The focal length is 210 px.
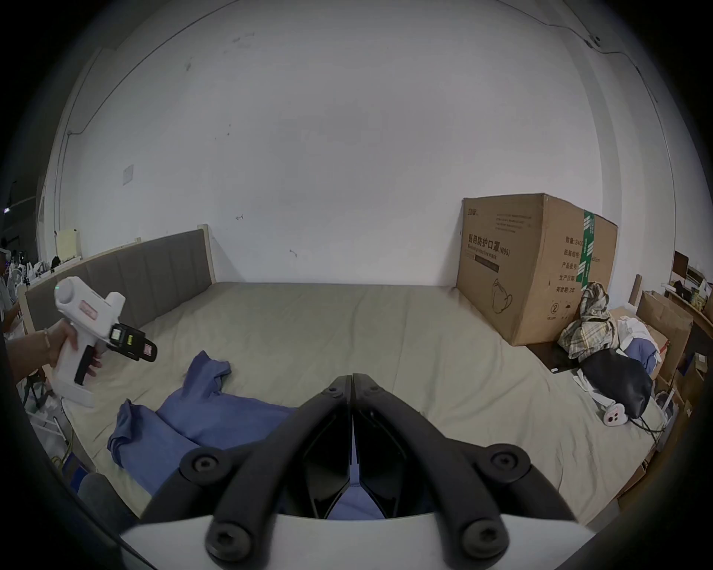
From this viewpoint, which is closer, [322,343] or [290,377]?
[290,377]

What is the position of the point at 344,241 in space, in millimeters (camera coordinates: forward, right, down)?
(1090, -62, -234)

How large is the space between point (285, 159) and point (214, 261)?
0.779 metres

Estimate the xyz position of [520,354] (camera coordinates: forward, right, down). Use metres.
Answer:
(0.512, 0.518, 0.218)

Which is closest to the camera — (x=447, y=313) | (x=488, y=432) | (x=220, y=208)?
(x=488, y=432)

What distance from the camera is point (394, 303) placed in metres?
0.899

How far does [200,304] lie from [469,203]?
1426mm

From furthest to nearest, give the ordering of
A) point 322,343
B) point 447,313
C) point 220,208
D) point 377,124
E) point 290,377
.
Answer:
point 220,208, point 377,124, point 447,313, point 322,343, point 290,377

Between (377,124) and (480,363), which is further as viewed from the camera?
(377,124)

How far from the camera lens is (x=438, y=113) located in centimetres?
81.8

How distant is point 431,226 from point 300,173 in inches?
29.20

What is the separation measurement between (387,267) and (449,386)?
0.770 metres

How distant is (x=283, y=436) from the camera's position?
0.056m

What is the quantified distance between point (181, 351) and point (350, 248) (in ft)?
2.944

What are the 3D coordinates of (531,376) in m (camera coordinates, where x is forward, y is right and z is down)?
(0.415, 0.481, 0.249)

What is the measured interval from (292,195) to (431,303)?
0.883 metres

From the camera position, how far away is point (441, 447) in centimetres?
4.9

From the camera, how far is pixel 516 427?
0.944ft

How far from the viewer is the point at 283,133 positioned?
906 millimetres

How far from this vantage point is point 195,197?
40.47 inches

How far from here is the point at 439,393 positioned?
0.416m

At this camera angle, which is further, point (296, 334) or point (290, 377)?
point (296, 334)

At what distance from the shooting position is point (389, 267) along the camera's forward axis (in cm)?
112.0
